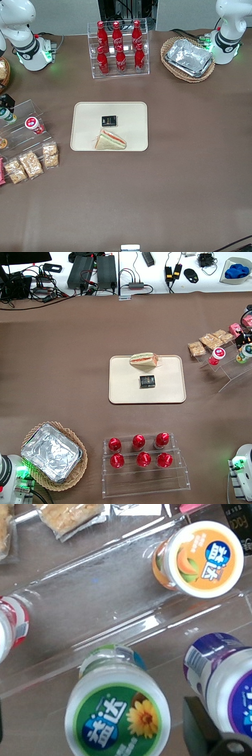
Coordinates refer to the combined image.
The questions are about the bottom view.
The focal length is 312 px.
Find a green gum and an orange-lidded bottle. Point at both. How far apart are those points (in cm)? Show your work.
Green gum: pixel (118, 721), depth ≈ 15.8 cm
Orange-lidded bottle: pixel (199, 560), depth ≈ 21.7 cm
Offset across the image ≈ 10.6 cm
Depth offset = 21.7 - 15.8 = 5.9 cm
Total distance = √(offset across the image² + depth offset²) = √(10.6² + 5.9²) = 12.1 cm
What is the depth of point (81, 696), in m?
0.16
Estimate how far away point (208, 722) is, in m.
0.11
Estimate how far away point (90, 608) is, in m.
0.38
